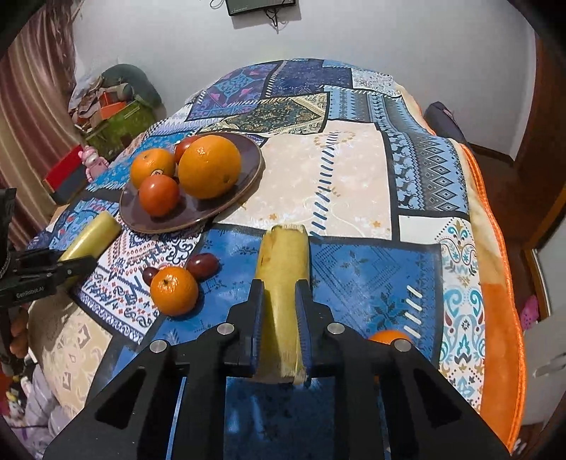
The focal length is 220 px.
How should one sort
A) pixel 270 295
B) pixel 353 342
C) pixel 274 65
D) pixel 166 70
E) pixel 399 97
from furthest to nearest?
pixel 166 70 → pixel 274 65 → pixel 399 97 → pixel 270 295 → pixel 353 342

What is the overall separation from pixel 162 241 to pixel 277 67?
598 millimetres

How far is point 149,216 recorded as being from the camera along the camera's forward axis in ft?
0.73

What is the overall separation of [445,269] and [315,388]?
13.0 centimetres

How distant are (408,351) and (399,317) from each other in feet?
0.27

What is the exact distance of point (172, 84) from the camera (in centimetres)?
119.5

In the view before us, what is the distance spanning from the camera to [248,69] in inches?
20.27

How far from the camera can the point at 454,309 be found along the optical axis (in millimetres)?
115

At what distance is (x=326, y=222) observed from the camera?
183 millimetres

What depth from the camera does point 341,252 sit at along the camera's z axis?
0.16 m

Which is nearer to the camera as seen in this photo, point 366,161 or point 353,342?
point 353,342

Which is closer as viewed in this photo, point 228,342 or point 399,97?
point 228,342

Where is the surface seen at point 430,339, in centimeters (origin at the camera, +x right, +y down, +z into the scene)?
(10.6, 7.2, 11.0)

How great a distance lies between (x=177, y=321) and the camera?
146mm

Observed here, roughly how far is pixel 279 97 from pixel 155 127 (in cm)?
73.5

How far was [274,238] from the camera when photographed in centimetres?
14.8

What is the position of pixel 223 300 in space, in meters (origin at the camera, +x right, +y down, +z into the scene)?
(-0.040, 0.049, 0.155)
